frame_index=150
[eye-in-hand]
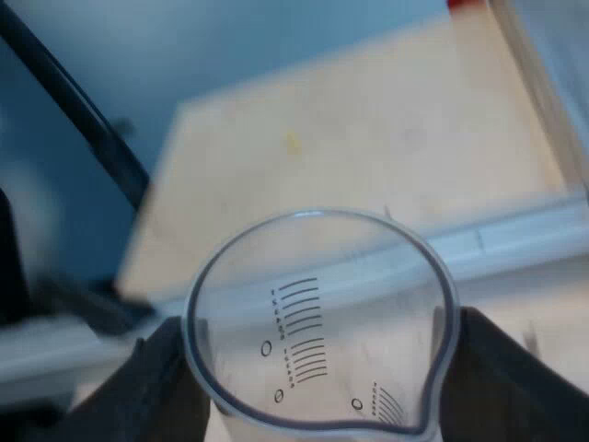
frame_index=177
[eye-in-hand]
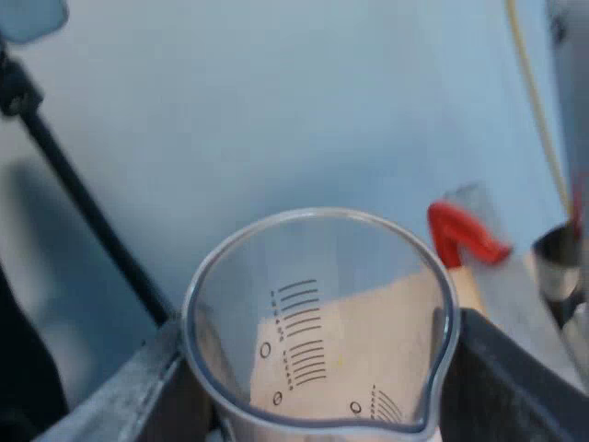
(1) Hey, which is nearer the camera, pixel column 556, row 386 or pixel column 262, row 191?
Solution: Pixel column 556, row 386.
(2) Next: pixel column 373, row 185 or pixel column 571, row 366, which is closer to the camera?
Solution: Pixel column 571, row 366.
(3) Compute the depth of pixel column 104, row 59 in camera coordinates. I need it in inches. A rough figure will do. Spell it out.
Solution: Forty-two inches.
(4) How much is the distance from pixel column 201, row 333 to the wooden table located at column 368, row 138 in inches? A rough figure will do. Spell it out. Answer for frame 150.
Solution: Eleven inches.
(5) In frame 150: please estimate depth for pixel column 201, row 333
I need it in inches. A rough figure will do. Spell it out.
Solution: Four inches.
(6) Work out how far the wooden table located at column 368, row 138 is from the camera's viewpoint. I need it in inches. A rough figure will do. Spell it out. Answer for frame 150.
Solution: Fifteen inches.
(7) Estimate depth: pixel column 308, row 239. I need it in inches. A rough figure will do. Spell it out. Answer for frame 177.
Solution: Five inches.
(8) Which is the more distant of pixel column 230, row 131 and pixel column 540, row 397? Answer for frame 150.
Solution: Pixel column 230, row 131.
